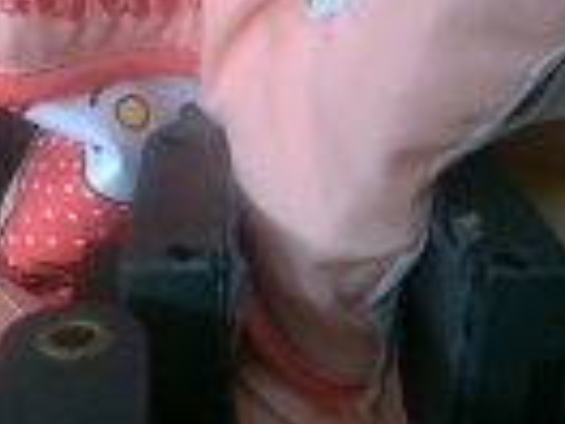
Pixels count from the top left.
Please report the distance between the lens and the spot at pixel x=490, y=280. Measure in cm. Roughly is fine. ~7 centimetres
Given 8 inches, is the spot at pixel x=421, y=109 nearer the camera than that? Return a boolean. true
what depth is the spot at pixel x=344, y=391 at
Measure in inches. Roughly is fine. ~4 inches
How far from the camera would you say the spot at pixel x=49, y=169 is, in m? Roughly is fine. ~0.10 metres
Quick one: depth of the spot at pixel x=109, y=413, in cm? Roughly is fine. ~6 centimetres
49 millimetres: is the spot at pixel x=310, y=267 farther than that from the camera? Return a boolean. true
